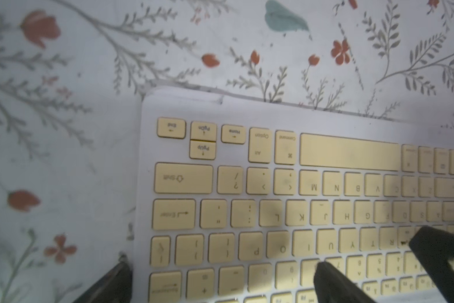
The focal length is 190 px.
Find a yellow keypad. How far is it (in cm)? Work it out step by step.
Pixel: (295, 207)
Edges: (296, 200), (296, 225)
Span in pixels = 225 − 200 = 25 px
True span ≈ 1.3 cm
Depth = focal length × true span ÷ span in pixels = 190 × 1.3 ÷ 25 = 9.9 cm
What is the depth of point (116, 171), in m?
0.091
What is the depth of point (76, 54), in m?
0.089
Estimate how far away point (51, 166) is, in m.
0.085
